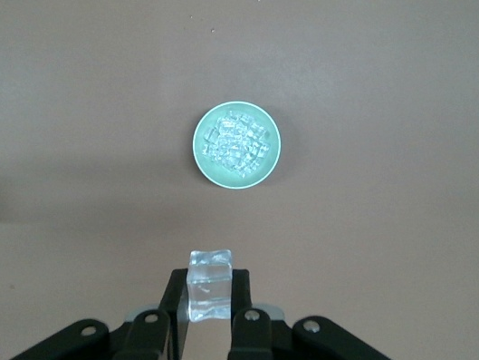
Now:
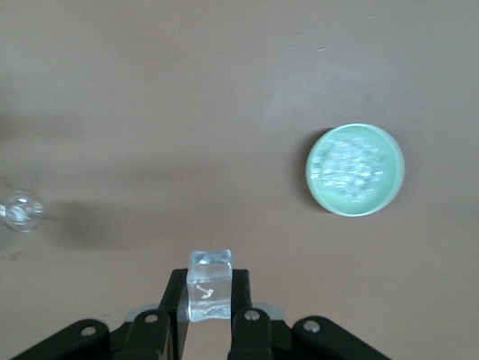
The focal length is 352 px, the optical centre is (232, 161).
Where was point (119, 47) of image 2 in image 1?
[14, 25]
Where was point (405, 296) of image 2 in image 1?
[295, 264]
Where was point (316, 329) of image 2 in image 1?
on the gripper
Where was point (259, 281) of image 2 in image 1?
[158, 252]
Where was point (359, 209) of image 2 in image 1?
[246, 182]
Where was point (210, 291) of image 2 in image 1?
moved
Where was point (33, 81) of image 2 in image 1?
out of view
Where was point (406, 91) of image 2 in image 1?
[292, 71]
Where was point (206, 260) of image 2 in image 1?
moved
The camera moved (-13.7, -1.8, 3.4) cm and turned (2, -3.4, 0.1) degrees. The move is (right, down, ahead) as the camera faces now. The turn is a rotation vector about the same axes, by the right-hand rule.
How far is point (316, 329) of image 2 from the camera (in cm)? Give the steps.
In image 1: it moves with the camera, so can't triangulate
Estimated depth ≈ 10.5 cm
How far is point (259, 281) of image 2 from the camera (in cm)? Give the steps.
In image 1: (158, 252)
Lens distortion: small
Corrected for the turn = (158, 252) rotated by (-2, 3.4, -0.1) degrees = (179, 264)
Shift in x = 179 - 259 = -80 px
Pixels from centre = 179 - 232 = -53 px
Depth = (focal length * move right - pixels from centre * move ahead) / shift = (352 * (-13.7) - (-53) * 3.4) / (-80) = (-4822.4 - (-180.2)) / (-80) = -4642.2 / (-80) = 58.0 cm
